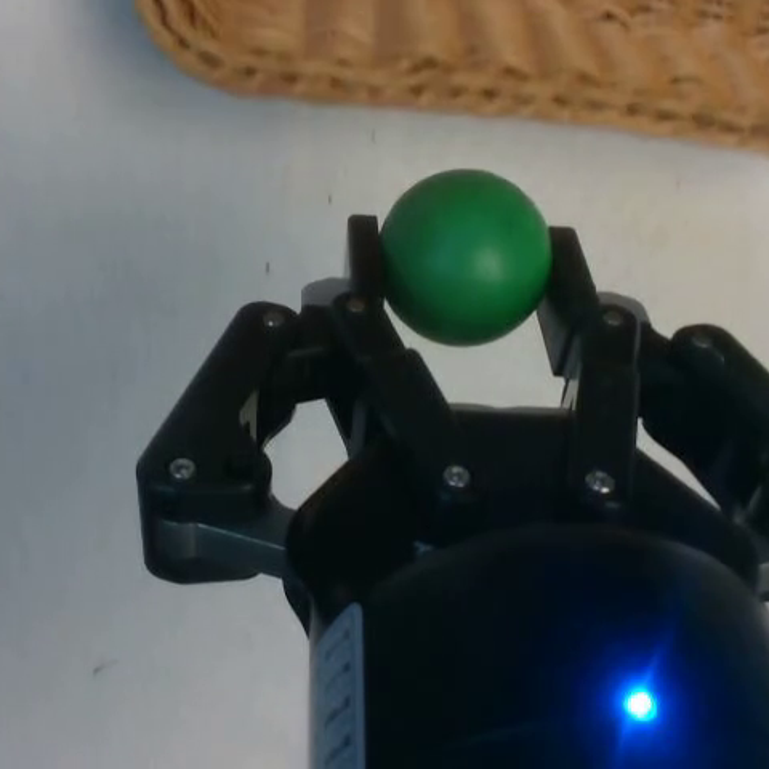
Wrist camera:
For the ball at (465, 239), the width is 3.4 cm.
